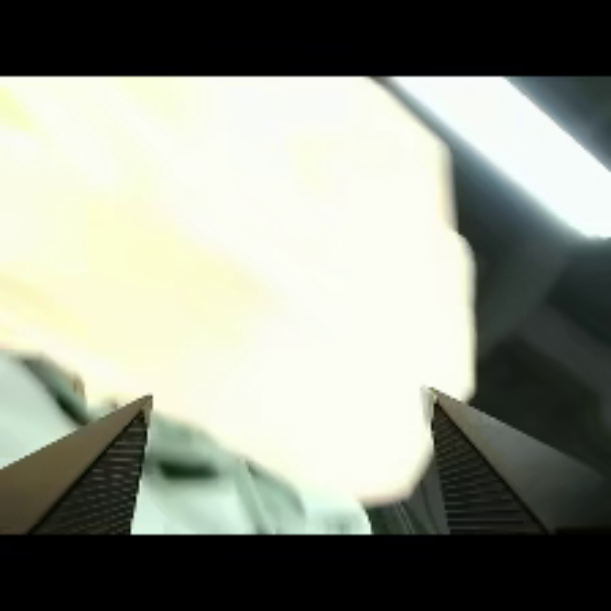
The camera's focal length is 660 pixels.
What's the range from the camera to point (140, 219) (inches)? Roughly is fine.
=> Its depth is about 11 inches.
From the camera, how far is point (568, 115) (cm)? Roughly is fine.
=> That's 28 centimeters.
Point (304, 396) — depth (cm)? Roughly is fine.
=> About 33 centimeters.
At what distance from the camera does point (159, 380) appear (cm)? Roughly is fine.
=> 31 centimeters or so.
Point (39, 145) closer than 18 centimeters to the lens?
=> No.
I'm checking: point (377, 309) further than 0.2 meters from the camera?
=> Yes.
